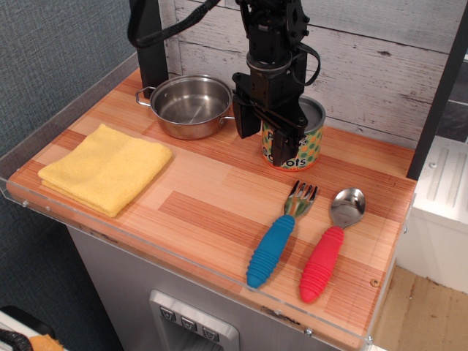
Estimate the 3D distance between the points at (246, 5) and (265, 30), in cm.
2.6
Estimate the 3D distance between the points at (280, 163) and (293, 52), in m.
0.107
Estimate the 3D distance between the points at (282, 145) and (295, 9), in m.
0.122
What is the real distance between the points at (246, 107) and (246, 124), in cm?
2.3
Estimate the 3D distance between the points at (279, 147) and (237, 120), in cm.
6.8
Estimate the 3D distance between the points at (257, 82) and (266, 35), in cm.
5.0
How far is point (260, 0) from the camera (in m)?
0.307
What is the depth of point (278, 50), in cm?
36.7
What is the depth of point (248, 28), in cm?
37.8
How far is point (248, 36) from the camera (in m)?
0.384
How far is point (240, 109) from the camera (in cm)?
44.8
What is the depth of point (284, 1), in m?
0.334
